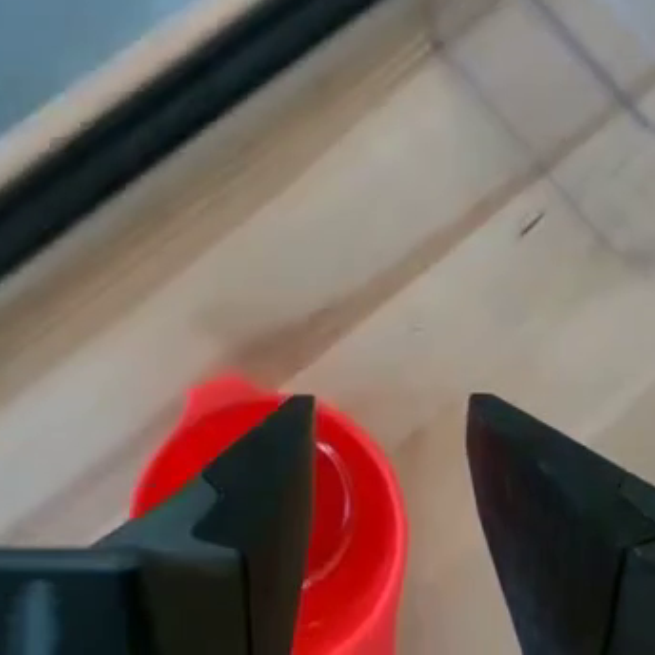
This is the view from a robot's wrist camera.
Determine the left-right offset of the red cup from the fingertips. Roughly is fine.
Answer:
left 6 mm
how far in front of the tool tip is the red cup, along the approach
Roughly is fine.
Answer:
50 mm
In the wrist cam, what up/down offset separates the end effector's pointing axis from the red cup? Roughly is fine.
Answer:
down 65 mm
